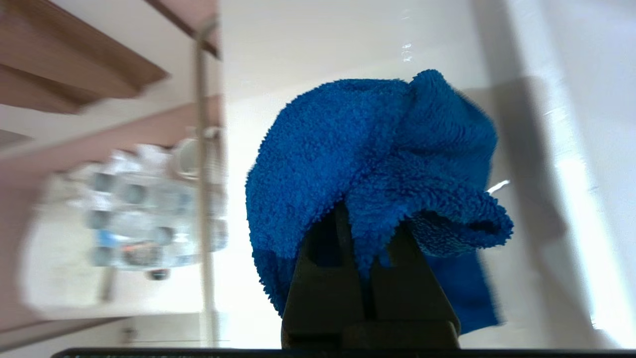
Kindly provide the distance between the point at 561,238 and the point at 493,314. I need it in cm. Roughly 6.4 centimeters.
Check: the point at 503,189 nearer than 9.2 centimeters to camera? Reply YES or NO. NO.
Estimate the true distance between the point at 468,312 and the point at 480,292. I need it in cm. It comes to 1.5 centimeters.
